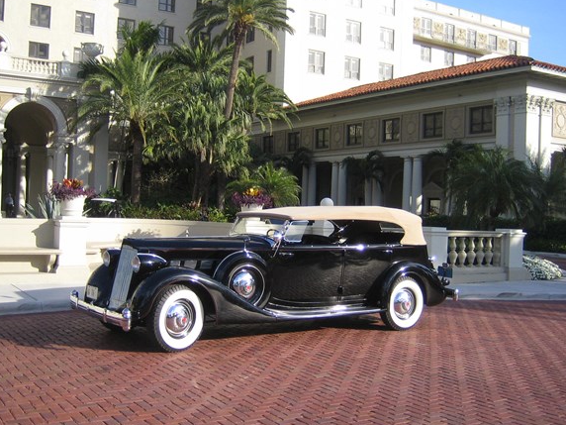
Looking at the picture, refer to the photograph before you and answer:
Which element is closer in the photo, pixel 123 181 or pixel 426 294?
pixel 426 294

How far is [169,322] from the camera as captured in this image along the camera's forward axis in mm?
7317

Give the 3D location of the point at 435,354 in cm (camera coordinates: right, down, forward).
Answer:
(186, 172, 790)

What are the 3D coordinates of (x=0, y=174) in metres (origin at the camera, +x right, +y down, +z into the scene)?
(-13.39, -1.78, 30.06)

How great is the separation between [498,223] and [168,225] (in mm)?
18231

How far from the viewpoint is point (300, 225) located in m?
9.09

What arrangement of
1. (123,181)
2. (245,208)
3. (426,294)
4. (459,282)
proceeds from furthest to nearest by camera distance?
(123,181) → (245,208) → (459,282) → (426,294)

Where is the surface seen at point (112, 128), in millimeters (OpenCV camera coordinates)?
(-9132, -4500, 34097)

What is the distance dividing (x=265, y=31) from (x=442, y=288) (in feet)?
75.1

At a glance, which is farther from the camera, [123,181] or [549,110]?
[123,181]

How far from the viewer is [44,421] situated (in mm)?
4896

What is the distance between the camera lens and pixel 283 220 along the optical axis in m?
8.70

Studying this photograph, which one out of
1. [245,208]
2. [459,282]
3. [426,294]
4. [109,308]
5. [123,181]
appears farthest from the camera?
[123,181]

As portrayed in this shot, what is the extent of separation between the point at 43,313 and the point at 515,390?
698cm

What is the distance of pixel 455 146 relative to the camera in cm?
3336

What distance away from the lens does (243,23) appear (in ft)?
99.6

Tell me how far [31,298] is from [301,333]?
4762 millimetres

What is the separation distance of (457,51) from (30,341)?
2610 inches

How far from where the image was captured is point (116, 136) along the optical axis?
3770 centimetres

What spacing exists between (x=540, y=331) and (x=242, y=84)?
2682cm

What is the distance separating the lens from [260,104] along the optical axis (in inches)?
1390

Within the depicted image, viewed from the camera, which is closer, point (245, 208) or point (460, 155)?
point (245, 208)

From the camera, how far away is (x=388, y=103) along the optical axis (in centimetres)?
3882
